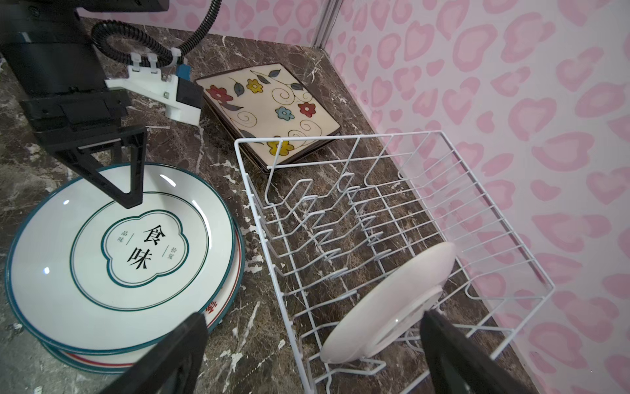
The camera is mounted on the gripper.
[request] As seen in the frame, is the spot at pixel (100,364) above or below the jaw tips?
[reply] below
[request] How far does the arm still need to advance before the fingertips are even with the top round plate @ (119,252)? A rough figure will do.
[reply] 0.14 metres
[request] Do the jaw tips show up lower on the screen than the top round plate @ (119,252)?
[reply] yes
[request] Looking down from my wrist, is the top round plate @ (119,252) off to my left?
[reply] yes
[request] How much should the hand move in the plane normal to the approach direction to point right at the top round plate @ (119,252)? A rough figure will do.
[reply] 0.23 metres to the left and 0.08 metres down
